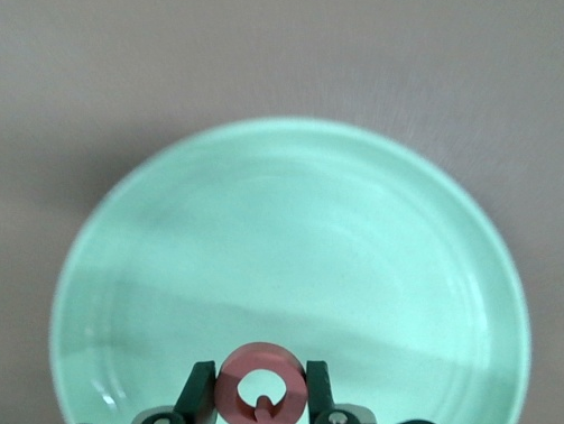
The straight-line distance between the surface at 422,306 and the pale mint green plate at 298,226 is 6.5 cm.
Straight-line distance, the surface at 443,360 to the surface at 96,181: 17.4 cm.
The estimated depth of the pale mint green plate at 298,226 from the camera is 18.8 cm.
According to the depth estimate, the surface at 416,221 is 18.2 cm from the camera.
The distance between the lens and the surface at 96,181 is 19.5 cm.
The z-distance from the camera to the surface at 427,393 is 19.1 cm.
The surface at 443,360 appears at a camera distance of 18.9 cm.
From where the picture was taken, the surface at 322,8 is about 18.2 cm away.
